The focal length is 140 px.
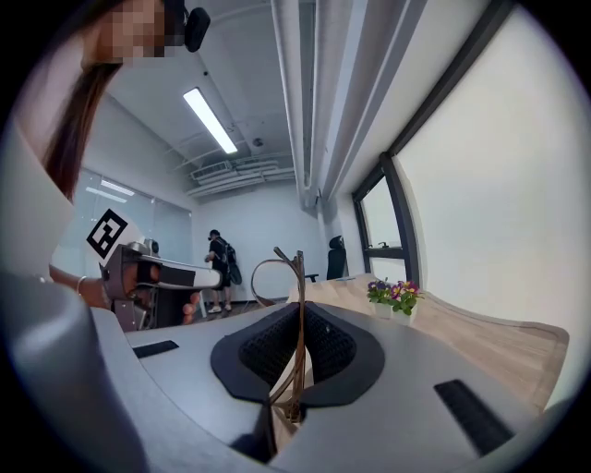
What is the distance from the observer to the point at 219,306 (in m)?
2.500

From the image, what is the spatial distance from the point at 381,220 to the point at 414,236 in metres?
0.535

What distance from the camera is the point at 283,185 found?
315.2 centimetres

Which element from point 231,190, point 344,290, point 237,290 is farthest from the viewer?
point 231,190

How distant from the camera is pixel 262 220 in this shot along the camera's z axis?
306.1 centimetres

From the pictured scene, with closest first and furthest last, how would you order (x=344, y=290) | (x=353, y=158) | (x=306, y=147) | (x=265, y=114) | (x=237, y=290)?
(x=344, y=290) → (x=353, y=158) → (x=265, y=114) → (x=306, y=147) → (x=237, y=290)

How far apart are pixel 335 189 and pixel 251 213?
79.00 inches

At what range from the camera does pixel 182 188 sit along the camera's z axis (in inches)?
104.83

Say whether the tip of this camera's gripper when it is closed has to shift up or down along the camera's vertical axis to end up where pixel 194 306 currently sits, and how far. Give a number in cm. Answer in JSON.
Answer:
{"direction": "down", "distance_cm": 4.8}

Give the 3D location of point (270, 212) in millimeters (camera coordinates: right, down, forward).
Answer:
(-696, -525, 3081)

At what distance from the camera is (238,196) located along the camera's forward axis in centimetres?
317.3

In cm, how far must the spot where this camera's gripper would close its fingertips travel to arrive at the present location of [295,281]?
295.9

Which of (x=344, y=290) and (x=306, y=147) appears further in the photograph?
(x=306, y=147)

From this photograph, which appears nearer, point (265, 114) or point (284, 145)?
point (265, 114)

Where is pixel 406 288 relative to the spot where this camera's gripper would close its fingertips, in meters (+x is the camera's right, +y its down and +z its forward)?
(0.346, 0.118, 0.261)

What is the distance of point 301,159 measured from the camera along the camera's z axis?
1381mm

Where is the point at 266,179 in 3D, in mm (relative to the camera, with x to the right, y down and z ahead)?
(-755, -1217, 2884)

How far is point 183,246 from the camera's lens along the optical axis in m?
2.597

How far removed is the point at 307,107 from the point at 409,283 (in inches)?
101.76

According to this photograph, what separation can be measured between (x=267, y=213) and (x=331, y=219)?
4.660 ft

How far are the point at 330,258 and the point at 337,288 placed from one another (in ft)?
3.582

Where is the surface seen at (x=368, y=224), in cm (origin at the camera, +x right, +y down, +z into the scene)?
(91.4, -15.1, 176.3)

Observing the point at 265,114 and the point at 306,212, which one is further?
the point at 306,212

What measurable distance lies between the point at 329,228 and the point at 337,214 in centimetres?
62.4

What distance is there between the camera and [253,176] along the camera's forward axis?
279.6cm

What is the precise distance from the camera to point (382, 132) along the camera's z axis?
0.789m

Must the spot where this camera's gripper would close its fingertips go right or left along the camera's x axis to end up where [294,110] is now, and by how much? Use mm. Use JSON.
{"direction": "left", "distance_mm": 40}
